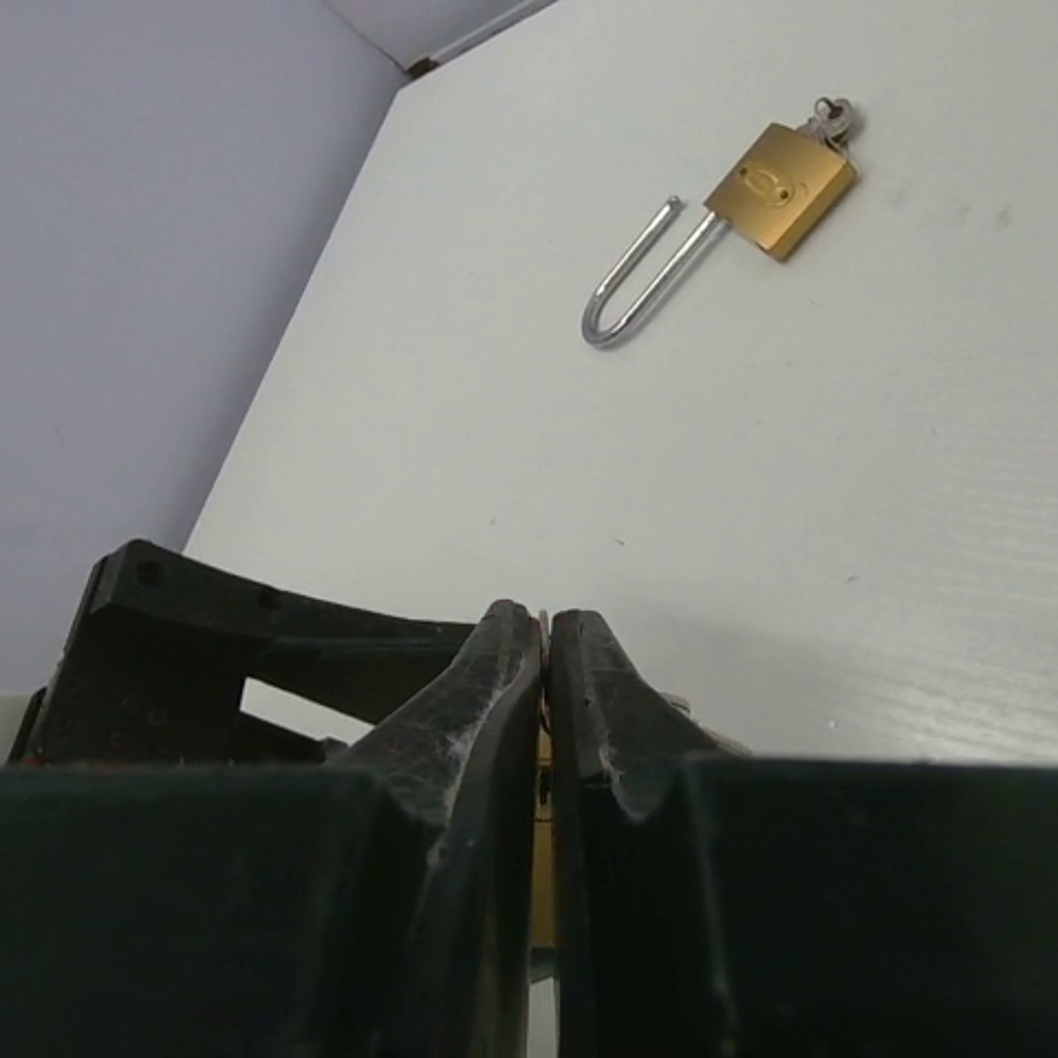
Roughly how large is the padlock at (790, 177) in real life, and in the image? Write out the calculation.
Real size: about 4.5 cm
Edge pixels: (743, 232), (821, 143)
Size in the image = sqrt((821 - 743)^2 + (232 - 143)^2) = 118 px
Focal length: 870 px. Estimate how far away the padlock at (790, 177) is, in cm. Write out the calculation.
Distance = focal length * real size / size in the image = 870 * 4.5 / 118 = 33.2 cm
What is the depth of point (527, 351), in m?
0.468
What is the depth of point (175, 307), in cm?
74.6
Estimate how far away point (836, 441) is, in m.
0.302
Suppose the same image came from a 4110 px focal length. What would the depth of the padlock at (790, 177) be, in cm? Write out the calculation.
Distance = focal length * real size / size in the image = 4110 * 4.5 / 118 = 156.7 cm
